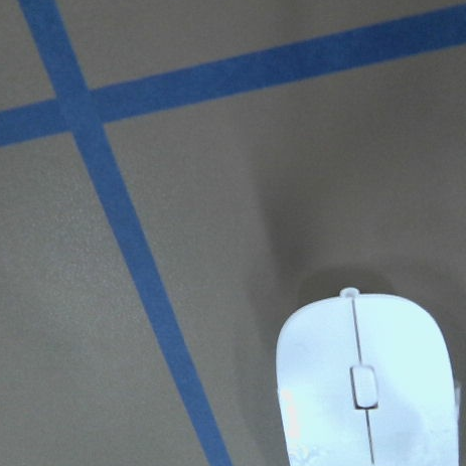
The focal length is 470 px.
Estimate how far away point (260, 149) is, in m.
0.146
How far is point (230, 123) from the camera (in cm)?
14.3
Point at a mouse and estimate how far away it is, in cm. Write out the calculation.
Pixel: (366, 391)
Endpoints: (277, 380), (453, 380)
Span in the image = 453 - 277 = 176 px
Physical span ~ 5.8 cm
Distance = focal length * physical span / span in the image = 470 * 5.8 / 176 = 15.5 cm
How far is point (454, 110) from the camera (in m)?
0.138
